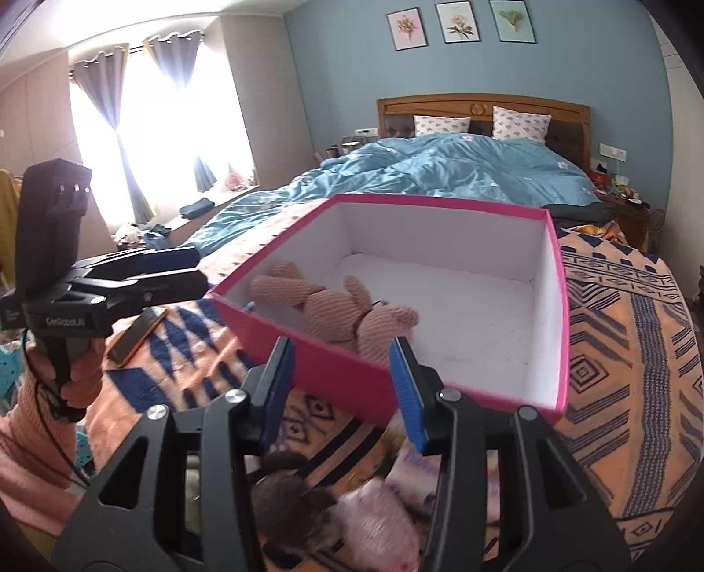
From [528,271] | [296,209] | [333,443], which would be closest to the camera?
[333,443]

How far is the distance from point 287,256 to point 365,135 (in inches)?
99.58

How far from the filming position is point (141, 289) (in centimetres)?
12.0

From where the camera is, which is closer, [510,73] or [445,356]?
[445,356]

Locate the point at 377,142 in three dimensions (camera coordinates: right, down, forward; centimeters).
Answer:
(27.5, -102.7, 188.7)

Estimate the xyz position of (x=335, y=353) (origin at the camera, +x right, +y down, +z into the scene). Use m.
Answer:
(-0.004, 0.046, 0.157)

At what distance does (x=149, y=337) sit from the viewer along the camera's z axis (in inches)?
14.43

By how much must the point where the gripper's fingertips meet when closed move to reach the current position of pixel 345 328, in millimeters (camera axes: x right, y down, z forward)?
(3, 13, 122)

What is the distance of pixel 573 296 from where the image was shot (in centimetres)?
25.4

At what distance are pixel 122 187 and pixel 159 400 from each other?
2.331 metres

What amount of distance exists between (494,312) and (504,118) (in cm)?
182.4

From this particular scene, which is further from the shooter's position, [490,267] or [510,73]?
[510,73]

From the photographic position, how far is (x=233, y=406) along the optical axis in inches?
2.65

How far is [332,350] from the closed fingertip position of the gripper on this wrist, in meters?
0.029

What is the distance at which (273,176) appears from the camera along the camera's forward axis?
8.782 ft

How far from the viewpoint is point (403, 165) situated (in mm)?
1341

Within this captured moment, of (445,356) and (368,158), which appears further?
(368,158)

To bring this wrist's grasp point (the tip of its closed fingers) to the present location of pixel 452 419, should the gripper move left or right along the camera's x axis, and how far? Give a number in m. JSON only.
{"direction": "right", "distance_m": 0.031}

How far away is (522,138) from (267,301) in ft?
5.793

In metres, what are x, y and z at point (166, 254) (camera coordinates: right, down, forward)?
(-0.147, -0.018, 0.193)

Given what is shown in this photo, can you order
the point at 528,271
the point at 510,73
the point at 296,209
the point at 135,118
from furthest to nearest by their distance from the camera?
the point at 135,118, the point at 510,73, the point at 296,209, the point at 528,271

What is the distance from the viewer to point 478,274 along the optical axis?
0.329 metres

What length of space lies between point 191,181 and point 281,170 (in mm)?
985

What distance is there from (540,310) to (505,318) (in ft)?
0.175

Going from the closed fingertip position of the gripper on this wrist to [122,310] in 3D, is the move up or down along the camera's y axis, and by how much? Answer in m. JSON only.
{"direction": "up", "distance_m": 0.018}

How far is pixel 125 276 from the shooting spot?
0.561 feet

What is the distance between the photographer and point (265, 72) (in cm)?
217.5
